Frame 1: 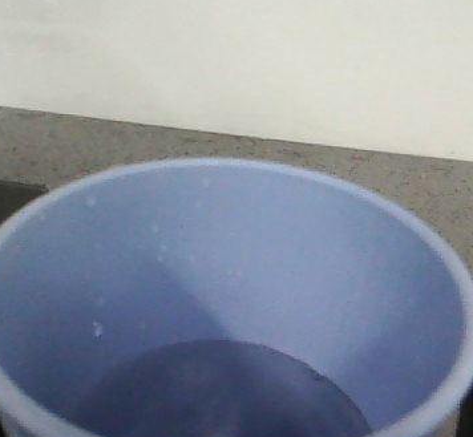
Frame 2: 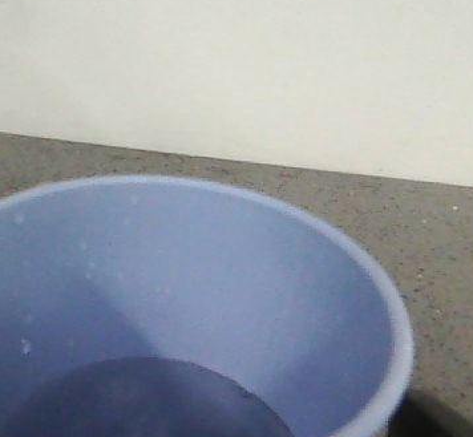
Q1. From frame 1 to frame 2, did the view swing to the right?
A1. yes

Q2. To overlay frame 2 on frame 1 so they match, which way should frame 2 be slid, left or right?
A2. right

